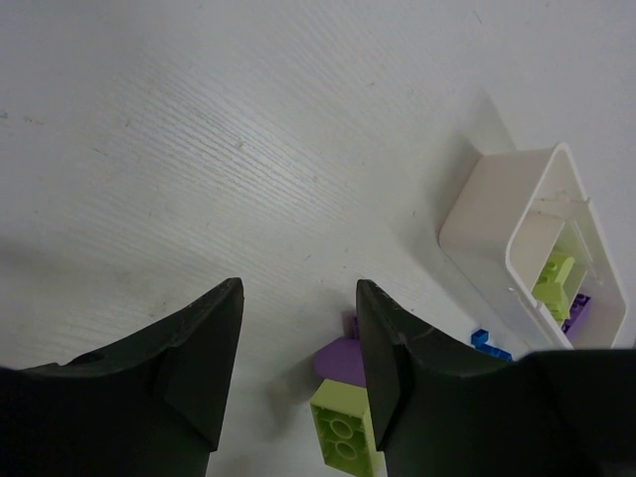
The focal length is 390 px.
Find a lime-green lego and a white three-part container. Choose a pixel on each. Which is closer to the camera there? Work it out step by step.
Lime-green lego: pixel (341, 411), depth ≈ 19.5 cm
White three-part container: pixel (524, 204), depth ≈ 24.6 cm
Depths: 19.5 < 24.6
Answer: lime-green lego
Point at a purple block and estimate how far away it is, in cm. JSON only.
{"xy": [339, 360], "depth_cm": 23.4}
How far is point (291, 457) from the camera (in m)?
0.249
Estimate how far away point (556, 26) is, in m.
0.337
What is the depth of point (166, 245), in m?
0.178
